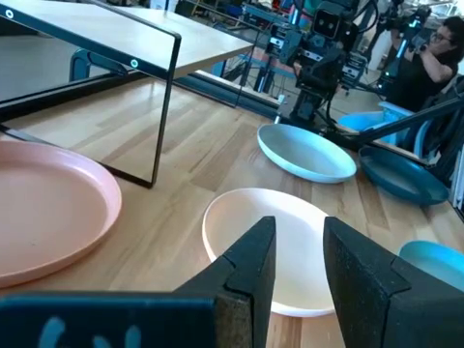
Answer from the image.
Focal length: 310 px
**Question:** Where is the pink plate near (x=43, y=198) left-right relative to the gripper fingers, and how far? Measure in centimetres.
**Answer:** Left by 23.9 cm

**Question:** Determine the axial distance between the fingertips and the pink plate near (x=43, y=198). Measure in centimetres.
**Answer:** Approximately 18.3 cm

